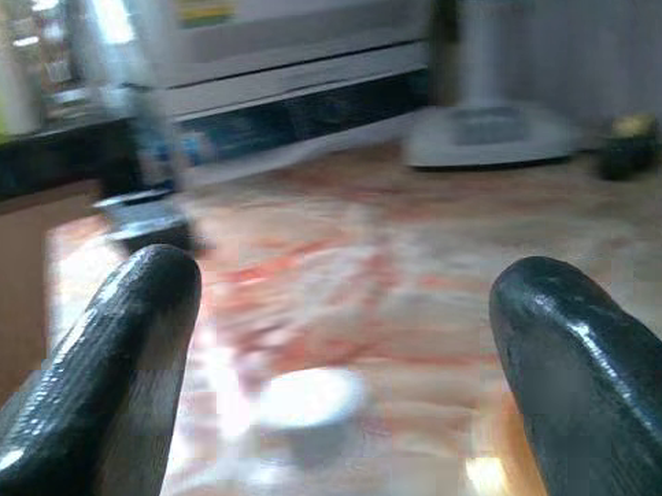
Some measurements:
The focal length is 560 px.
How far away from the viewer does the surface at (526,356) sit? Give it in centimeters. Around 9.1 centimeters.
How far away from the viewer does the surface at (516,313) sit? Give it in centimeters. Around 9.5 centimeters.
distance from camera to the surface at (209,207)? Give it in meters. Around 0.810 meters.
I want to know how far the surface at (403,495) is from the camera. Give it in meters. Around 0.297 meters.
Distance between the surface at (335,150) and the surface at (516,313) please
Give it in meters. Around 1.018 meters.
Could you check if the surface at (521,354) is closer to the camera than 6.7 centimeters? Nope.
